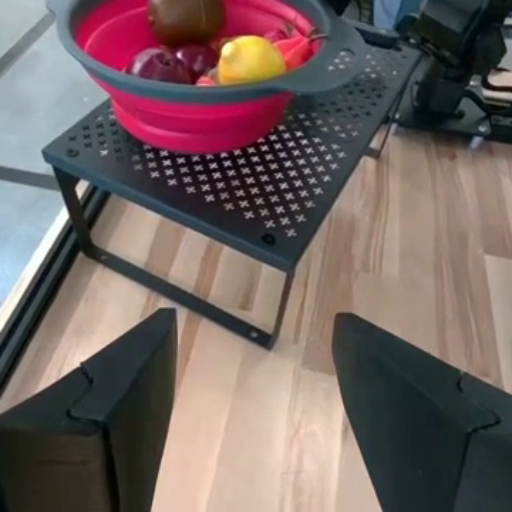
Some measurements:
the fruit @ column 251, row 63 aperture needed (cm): 4.0
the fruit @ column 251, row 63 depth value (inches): 11.3
